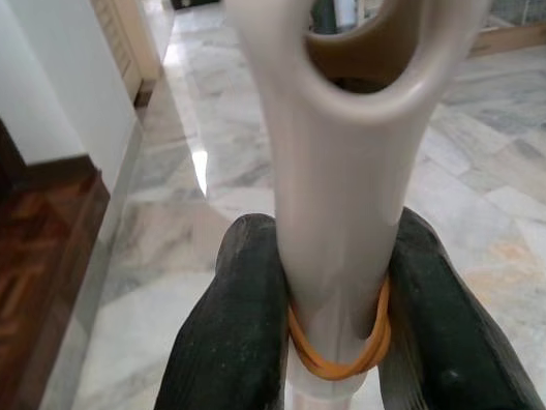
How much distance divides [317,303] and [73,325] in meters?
1.058

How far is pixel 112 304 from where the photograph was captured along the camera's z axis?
1.118 meters

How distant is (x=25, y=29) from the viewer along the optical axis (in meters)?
1.071

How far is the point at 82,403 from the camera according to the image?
2.995ft

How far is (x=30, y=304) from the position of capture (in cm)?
91.0

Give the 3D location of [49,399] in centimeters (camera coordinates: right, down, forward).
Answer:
(-43.7, 38.0, 85.0)

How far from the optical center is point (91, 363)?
984mm

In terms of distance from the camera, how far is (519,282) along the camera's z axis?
953mm

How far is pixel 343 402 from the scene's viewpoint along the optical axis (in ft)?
0.390

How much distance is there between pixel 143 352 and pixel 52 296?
232 mm

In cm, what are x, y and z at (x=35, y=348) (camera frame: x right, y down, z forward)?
(-46.2, 28.0, 84.8)

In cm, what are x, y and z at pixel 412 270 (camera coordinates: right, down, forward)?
(2.4, 1.1, 7.2)

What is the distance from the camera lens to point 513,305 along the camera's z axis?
2.980 ft

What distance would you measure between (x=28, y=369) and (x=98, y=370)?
17.6 cm

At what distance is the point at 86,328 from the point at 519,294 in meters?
1.016

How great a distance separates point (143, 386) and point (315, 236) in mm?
972

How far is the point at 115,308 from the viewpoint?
1.110 metres

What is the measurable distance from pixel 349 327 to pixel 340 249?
0.019 m
